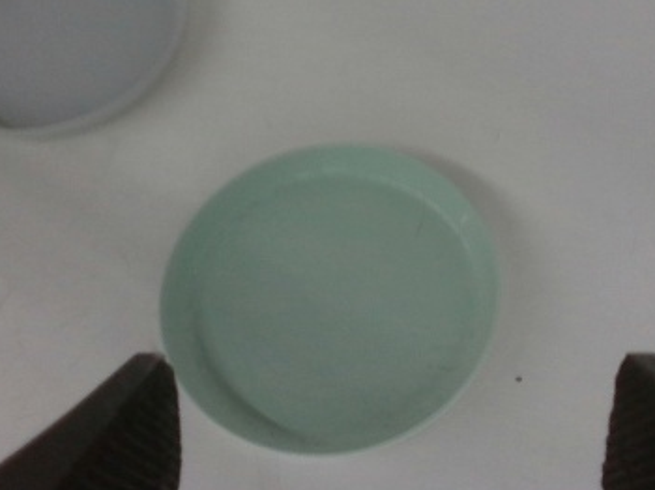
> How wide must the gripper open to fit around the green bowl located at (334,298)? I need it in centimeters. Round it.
Approximately 18 centimeters
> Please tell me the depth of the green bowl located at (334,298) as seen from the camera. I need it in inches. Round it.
Approximately 18 inches
